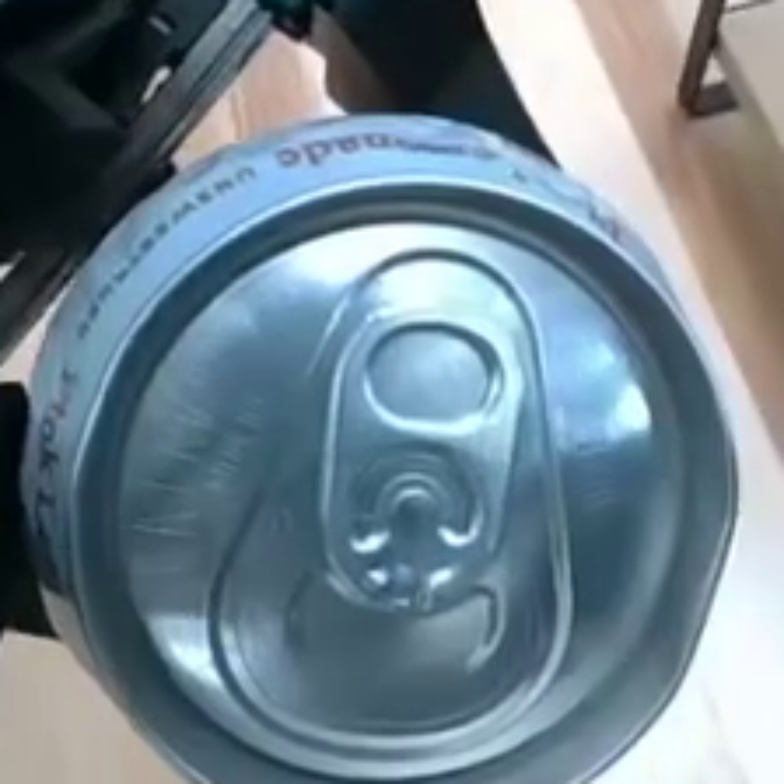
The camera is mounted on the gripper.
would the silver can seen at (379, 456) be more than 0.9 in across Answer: Yes.
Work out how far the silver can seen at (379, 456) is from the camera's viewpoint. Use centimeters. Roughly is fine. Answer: 8 cm.
